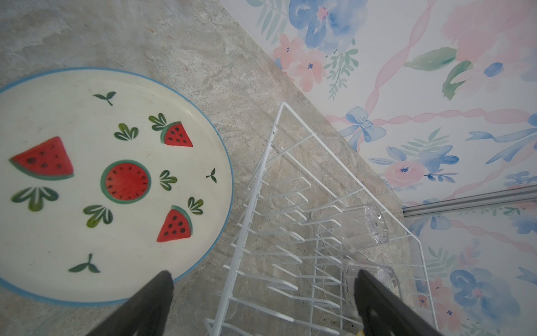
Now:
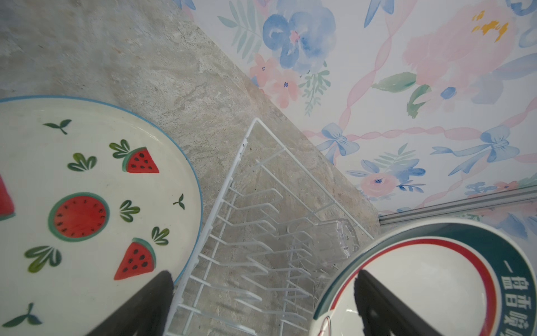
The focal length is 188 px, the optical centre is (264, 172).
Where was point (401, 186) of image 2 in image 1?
[430, 175]
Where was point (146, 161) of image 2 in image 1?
[181, 134]
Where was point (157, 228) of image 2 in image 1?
[192, 199]
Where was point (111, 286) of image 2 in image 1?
[155, 246]
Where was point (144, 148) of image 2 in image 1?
[179, 122]
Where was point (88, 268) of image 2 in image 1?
[135, 228]
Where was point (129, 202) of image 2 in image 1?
[167, 171]
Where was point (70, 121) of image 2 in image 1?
[114, 93]
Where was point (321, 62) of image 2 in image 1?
[350, 39]
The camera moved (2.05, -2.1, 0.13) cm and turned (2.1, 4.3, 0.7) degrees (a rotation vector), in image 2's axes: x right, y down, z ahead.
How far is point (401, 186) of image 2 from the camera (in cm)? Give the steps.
Match in image 1: (430, 175)
Lens distortion: small
With the camera's turn undone = (430, 175) rotated by (-2.1, -4.3, -0.7) degrees = (407, 180)
Parallax in x = 407 − 401 = 6 px, too small to triangulate
Estimated depth ≈ 70.0 cm
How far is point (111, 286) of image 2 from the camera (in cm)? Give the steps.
Match in image 1: (155, 246)
Lens distortion: small, but non-square pixels can throw off triangulation
Estimated depth ≈ 17.1 cm
